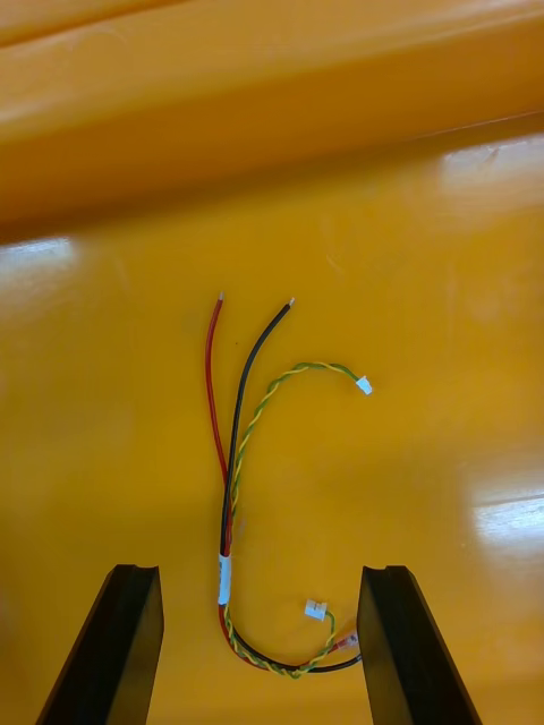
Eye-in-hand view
From the camera, how far is point [474, 111], in inches?
Estimated at 4.9 inches.
Compute the norm of the vector from point [440, 256] to point [374, 470]. [inches]
They're about 3.2 inches apart.
What's the distance to point [374, 470] from the camera position, in inches?
Depth: 6.7 inches.
Please tell me the depth of point [356, 565] as seen from the camera. [inches]
Close to 7.2 inches.
Find the distance between point [440, 256] and the camera. [inches]
Its depth is about 5.8 inches.
I need the actual distance from point [226, 500] to point [252, 446], not the on-screen one. [inches]
Roughly 0.9 inches.
How far from point [401, 424] is point [474, 111], in inches?
Close to 4.0 inches.
